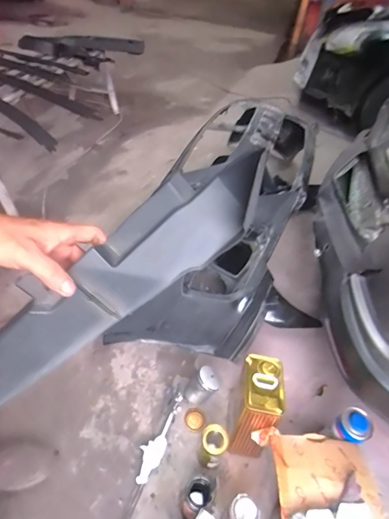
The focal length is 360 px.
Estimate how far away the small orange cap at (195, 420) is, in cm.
108.7
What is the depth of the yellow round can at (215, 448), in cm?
98.4
